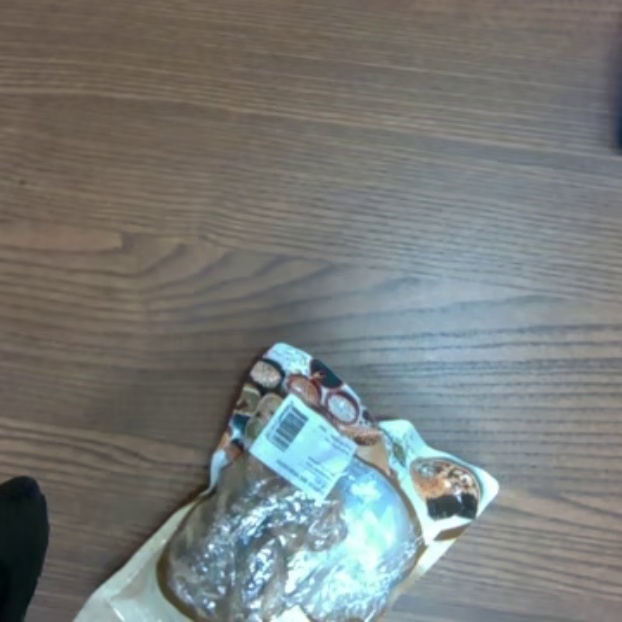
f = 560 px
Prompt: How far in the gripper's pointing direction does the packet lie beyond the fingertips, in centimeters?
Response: 15.8

